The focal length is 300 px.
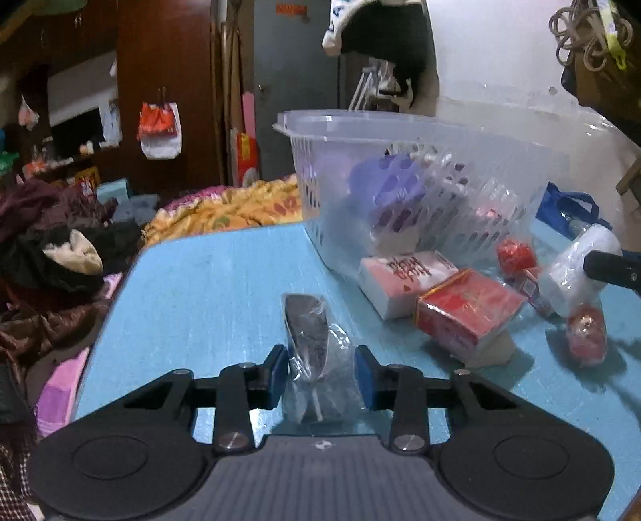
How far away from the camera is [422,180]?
0.198 metres

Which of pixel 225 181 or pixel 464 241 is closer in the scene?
pixel 464 241

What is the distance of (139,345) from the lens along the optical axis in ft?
0.590

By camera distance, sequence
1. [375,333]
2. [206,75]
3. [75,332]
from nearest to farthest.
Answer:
[375,333], [75,332], [206,75]

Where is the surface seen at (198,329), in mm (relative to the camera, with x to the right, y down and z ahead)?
(-85, 31, 196)

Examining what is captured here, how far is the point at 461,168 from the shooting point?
197mm

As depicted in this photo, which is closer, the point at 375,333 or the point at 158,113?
the point at 375,333

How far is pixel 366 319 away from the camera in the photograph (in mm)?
206

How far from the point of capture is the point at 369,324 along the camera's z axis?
0.662 feet

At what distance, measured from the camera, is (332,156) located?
0.184m

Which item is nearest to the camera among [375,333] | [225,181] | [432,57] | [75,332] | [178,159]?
[375,333]

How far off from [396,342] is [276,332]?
7.9cm

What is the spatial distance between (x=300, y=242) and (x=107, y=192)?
91.58 inches

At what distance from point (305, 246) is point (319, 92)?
8.428ft

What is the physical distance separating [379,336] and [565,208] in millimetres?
771

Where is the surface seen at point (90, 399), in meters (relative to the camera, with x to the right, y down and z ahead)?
(-0.145, 0.072, 0.136)

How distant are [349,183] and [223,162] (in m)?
2.358

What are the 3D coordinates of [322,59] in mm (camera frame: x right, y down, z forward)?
(23, -1974, 2070)

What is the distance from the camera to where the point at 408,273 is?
0.203 metres

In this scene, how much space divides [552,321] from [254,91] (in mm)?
2648

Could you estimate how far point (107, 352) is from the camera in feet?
0.560

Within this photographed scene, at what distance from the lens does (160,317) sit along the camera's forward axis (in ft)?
0.672

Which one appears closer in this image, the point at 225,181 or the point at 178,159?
the point at 178,159
